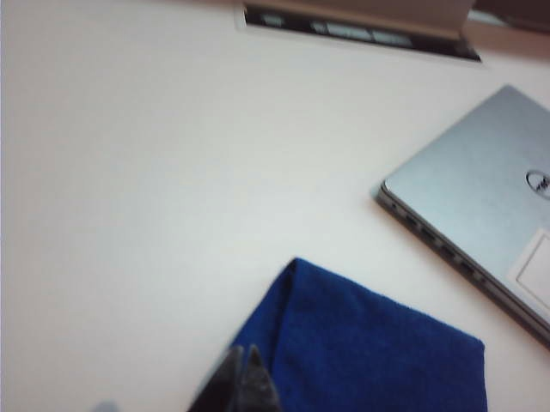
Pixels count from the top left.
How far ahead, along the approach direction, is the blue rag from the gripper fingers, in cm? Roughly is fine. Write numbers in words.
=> twelve centimetres
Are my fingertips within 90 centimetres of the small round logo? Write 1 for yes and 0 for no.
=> 1
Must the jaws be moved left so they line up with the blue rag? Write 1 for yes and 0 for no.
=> 0
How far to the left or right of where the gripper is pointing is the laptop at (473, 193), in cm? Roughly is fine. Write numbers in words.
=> twenty centimetres to the right
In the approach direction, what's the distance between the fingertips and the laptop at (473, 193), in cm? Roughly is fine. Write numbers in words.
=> twenty-eight centimetres
